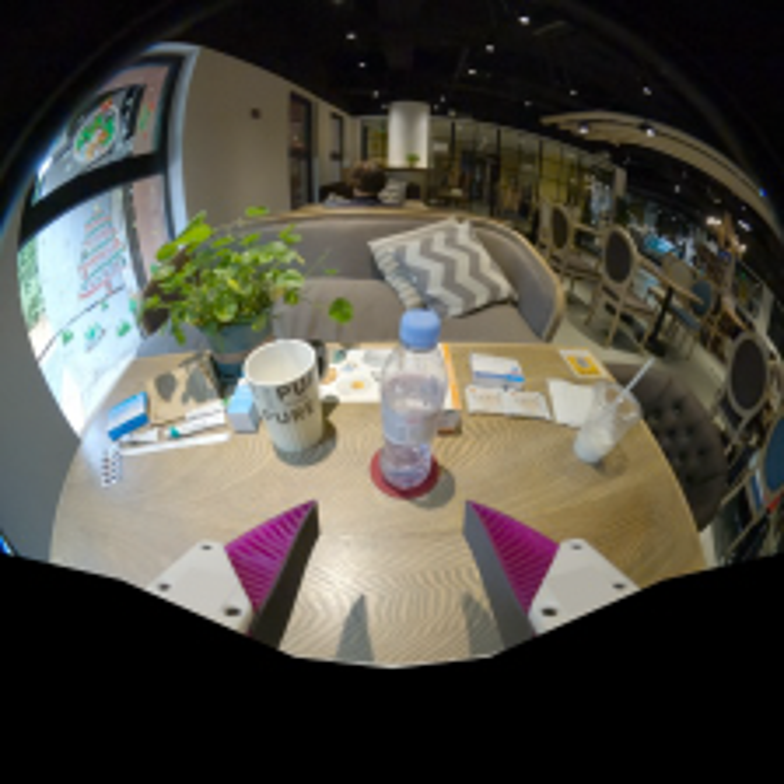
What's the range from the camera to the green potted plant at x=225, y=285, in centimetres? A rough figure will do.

39 centimetres

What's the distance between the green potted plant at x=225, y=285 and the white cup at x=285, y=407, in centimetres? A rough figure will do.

22 centimetres

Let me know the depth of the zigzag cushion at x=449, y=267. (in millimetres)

1133 millimetres

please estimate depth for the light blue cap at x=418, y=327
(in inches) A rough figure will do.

9 inches

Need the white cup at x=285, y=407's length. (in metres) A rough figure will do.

0.14 metres

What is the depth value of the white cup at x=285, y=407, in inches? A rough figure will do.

13 inches

